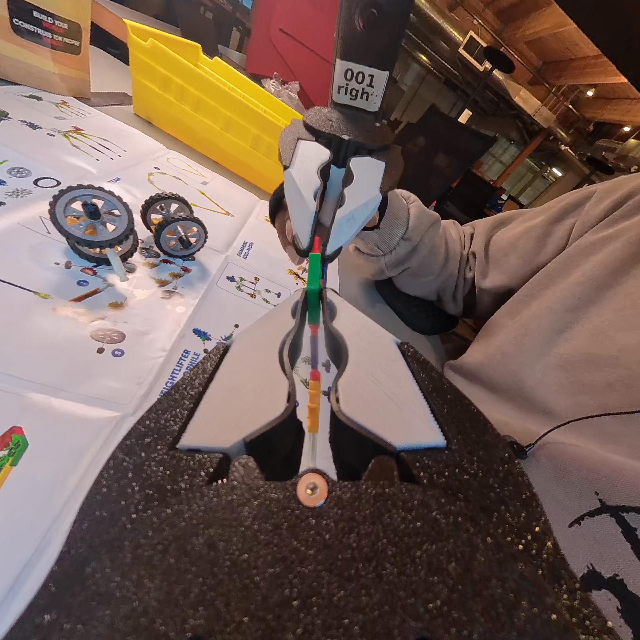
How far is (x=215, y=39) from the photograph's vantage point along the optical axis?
0.853 m

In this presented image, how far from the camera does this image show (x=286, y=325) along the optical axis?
10.5cm

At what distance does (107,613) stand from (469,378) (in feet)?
1.093

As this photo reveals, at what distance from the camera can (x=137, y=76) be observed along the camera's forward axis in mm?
377

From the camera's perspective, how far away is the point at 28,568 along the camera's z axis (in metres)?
0.104

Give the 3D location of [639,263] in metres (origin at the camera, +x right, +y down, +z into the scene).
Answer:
(0.278, -0.049, 0.234)

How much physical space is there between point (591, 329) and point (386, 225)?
0.220 metres

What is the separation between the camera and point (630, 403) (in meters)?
0.191

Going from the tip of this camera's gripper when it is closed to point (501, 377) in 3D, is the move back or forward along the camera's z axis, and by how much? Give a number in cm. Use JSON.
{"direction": "forward", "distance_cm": 12.0}

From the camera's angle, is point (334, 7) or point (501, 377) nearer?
point (501, 377)

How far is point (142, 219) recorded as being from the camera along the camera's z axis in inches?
9.54

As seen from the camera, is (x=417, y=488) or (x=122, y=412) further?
(x=122, y=412)

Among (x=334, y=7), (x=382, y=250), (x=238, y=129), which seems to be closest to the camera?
(x=382, y=250)

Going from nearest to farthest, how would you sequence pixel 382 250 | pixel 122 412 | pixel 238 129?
pixel 122 412
pixel 382 250
pixel 238 129

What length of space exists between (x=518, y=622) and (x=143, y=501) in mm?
66

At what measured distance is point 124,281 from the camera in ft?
0.661

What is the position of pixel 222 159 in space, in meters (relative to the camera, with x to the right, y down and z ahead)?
(-0.159, -0.262, 0.438)

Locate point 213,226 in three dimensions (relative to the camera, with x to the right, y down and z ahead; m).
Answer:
(-0.126, -0.111, 0.317)

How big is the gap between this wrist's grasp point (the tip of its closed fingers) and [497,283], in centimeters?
33.6

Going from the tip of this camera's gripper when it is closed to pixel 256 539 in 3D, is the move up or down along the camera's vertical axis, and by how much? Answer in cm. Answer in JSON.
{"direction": "down", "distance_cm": 5.2}

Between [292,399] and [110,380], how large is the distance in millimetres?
145

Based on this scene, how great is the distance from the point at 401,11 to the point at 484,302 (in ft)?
1.146

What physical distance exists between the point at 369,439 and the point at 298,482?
2.1 centimetres

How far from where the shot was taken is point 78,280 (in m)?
0.191

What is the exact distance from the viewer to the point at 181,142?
1.409ft

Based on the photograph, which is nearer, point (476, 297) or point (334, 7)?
point (476, 297)

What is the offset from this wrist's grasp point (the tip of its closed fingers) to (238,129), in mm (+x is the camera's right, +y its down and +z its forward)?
(-123, -271, 250)
